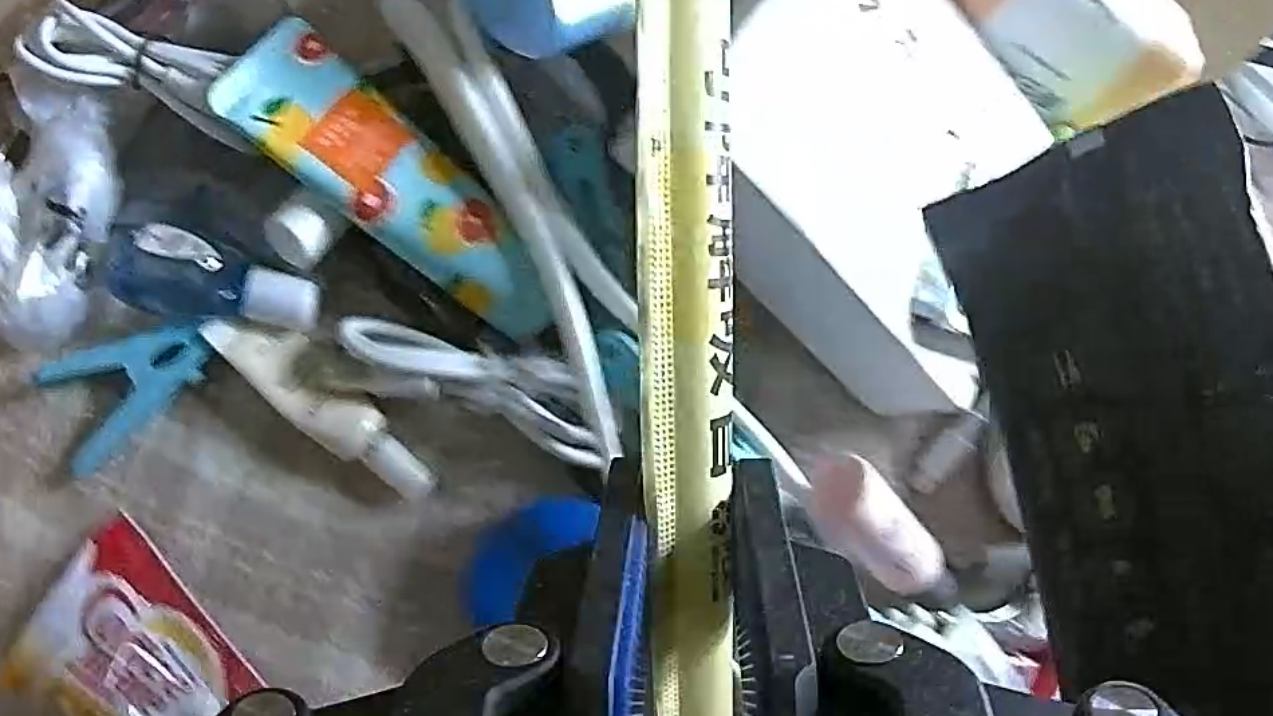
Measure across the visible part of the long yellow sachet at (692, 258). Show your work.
Real size ~ 1.1 cm
Opposite edges: (638, 259), (732, 258)
Size in the image = sqrt((732 - 638)**2 + (259 - 258)**2) = 94 px
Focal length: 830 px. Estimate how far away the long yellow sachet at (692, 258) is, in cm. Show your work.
Depth = focal length * real size / size in the image = 830 * 1.1 / 94 = 9.7 cm
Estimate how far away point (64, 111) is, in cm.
16.3
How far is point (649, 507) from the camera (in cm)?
9.9
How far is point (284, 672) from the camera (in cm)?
16.6
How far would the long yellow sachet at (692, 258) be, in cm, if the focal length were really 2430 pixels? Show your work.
Depth = focal length * real size / size in the image = 2430 * 1.1 / 94 = 28.4 cm
